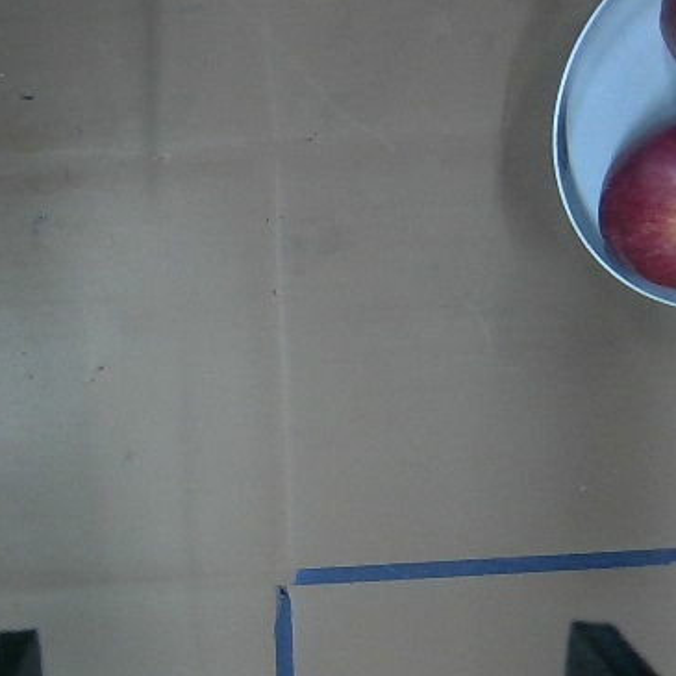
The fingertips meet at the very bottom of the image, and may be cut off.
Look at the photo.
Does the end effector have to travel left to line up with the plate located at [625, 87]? No.
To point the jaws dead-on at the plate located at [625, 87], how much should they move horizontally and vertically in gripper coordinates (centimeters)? 17.5 cm to the right / 15.3 cm up.
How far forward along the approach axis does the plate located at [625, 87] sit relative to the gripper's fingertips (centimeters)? 27.7 cm.
